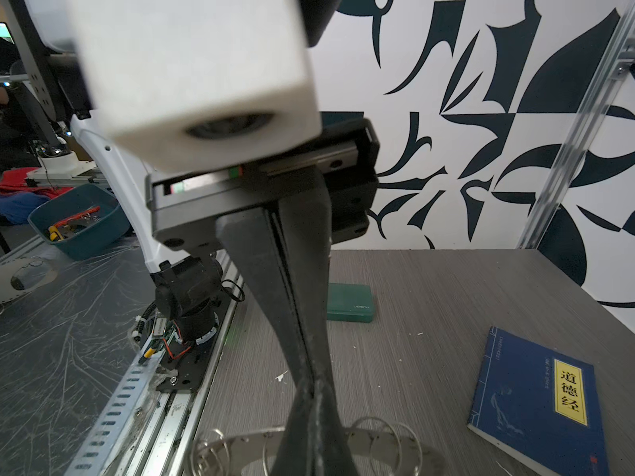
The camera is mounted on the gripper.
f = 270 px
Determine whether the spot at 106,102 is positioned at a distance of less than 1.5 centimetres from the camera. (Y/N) N.
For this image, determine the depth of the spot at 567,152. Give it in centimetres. 61.1 centimetres.
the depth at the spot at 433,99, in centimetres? 57.3 centimetres.
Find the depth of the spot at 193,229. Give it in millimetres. 108 millimetres.
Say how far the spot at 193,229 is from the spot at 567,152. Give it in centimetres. 81.2 centimetres.
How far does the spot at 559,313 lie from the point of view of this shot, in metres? 0.503 metres.
